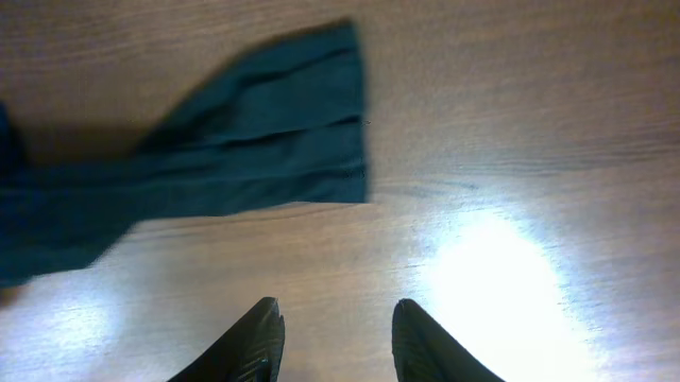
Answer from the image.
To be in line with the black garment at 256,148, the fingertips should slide 75 mm to the left.
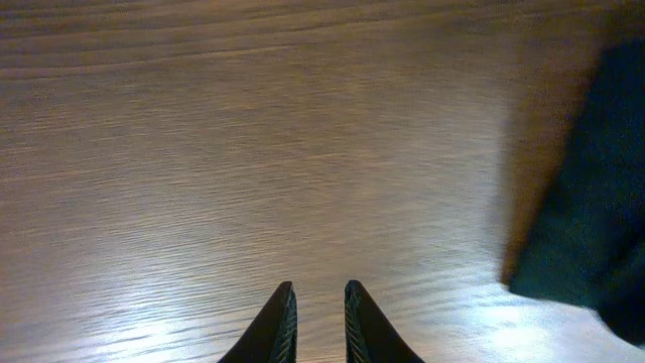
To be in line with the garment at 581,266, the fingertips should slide 151 mm to the right.
